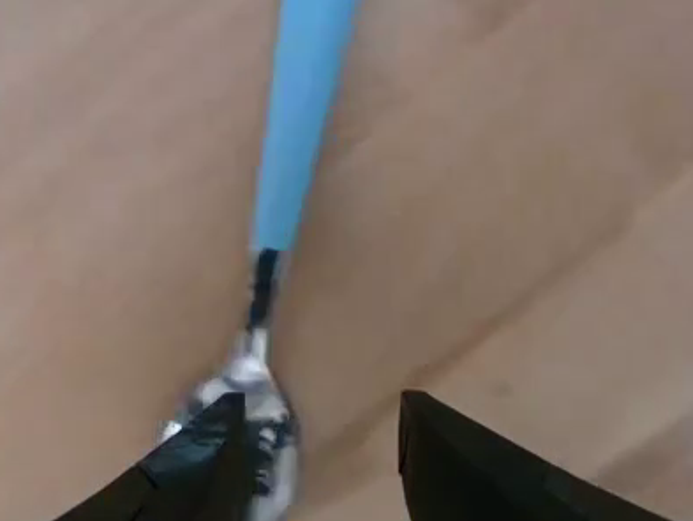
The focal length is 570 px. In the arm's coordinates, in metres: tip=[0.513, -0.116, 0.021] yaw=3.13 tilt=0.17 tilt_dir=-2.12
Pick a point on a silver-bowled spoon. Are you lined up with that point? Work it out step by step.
Silver-bowled spoon: at (268, 299)
Spot straight below the gripper: (304, 392)
Error right in the image: about -0.008 m
Error up in the image: about 0.021 m
Image right, in the arm's axes = (cos(yaw), sin(yaw)) = (cos(3.13), sin(3.13)) = (-1.000, 0.012)
Image up, in the arm's axes = (-sin(yaw), cos(yaw)) = (-0.012, -1.000)
Move = error right * image right + error up * image up = -0.008 * (-1.000, 0.012) + 0.021 * (-0.012, -1.000) = (0.008, -0.021) m
Goal = tip + move = (0.513, -0.116) + (0.008, -0.021) = (0.521, -0.137) m
Length of the move = sqrt(0.008^2 + (-0.021)^2) = 0.022 m
Lined up (within 0.02 m)? 0.022 >= 0.02, so no
